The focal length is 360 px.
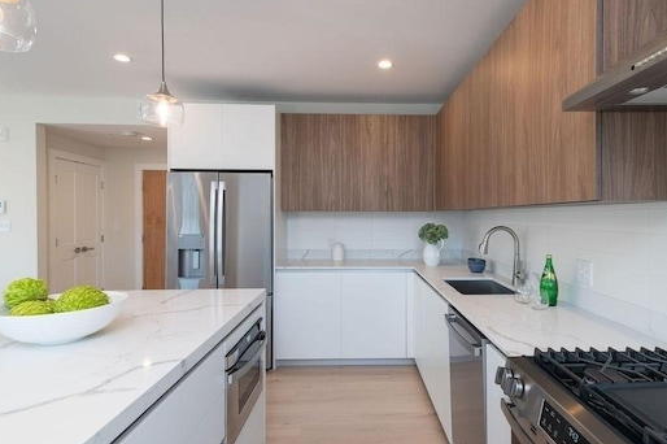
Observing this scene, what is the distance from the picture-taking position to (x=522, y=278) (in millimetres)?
2184

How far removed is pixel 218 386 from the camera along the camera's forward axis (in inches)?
54.7

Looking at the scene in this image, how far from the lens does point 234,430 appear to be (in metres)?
1.54

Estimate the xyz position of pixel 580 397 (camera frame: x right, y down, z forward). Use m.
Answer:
(0.59, 0.42, 0.82)

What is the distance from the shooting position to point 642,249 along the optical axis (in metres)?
1.31

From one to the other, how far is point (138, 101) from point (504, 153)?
3.54 metres

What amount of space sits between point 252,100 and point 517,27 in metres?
2.62

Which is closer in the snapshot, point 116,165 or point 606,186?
point 606,186

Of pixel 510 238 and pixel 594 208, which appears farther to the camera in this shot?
pixel 510 238

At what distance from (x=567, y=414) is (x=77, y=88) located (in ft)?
13.9

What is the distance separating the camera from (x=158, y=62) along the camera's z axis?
2828 mm

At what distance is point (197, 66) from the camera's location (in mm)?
2850

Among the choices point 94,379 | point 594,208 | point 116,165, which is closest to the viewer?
point 94,379

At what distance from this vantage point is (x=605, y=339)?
1247mm

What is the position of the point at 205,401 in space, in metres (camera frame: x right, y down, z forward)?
(-0.42, 0.60, 1.26)

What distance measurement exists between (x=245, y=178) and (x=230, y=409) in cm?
198

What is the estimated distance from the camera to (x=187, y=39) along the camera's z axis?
2.41 m

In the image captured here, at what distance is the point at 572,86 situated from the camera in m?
1.15

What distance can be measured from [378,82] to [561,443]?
9.36 feet

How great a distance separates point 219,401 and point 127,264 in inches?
185

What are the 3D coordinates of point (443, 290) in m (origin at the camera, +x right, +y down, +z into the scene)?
(0.68, 0.42, 2.18)

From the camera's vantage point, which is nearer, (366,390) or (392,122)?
(366,390)

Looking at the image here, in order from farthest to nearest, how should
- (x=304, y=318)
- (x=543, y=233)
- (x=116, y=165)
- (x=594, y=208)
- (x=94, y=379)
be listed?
(x=116, y=165), (x=304, y=318), (x=543, y=233), (x=594, y=208), (x=94, y=379)
